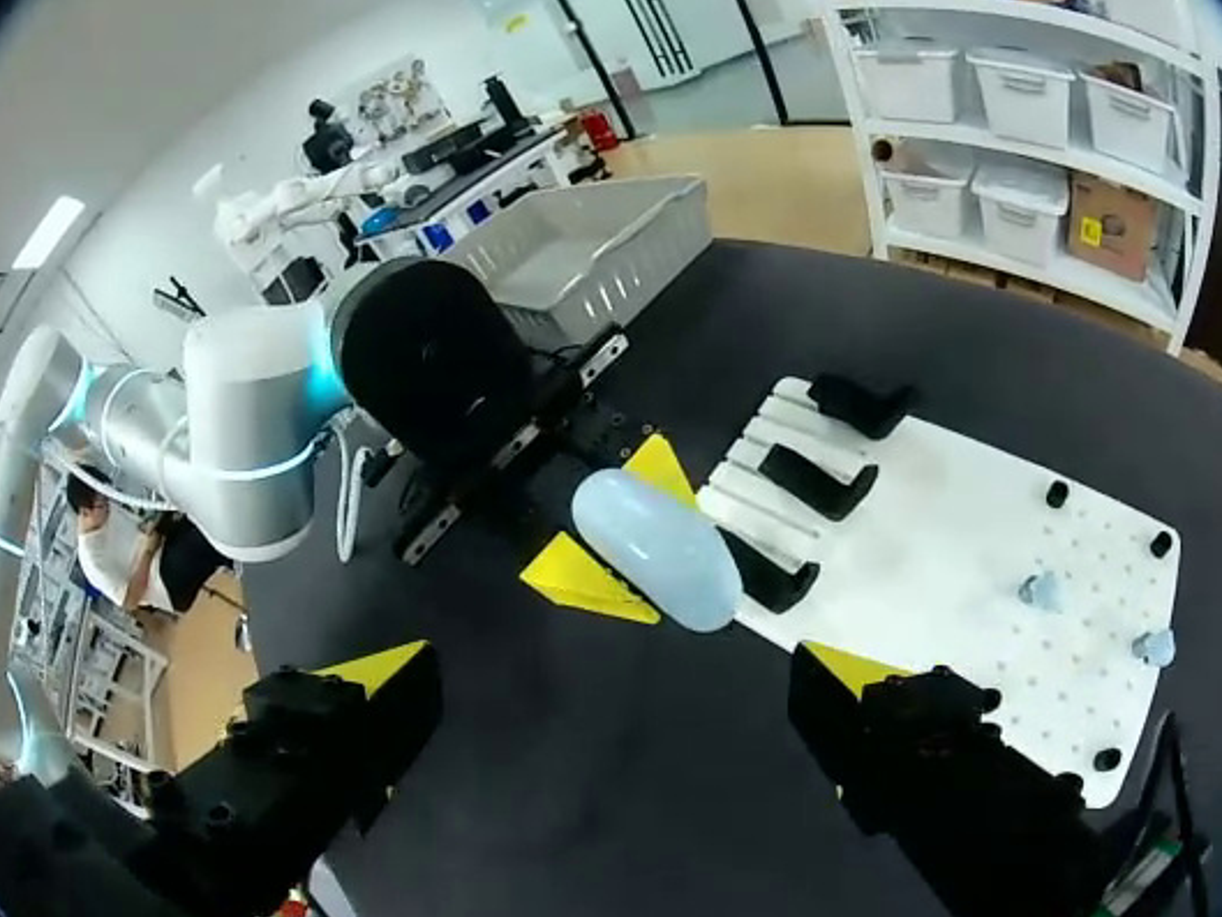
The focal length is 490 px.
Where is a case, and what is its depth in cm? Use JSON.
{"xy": [657, 543], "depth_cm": 12.0}
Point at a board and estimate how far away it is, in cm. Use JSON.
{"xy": [936, 567], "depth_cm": 20.7}
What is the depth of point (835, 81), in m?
2.301
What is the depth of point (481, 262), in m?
0.633
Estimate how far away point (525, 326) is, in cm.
44.8
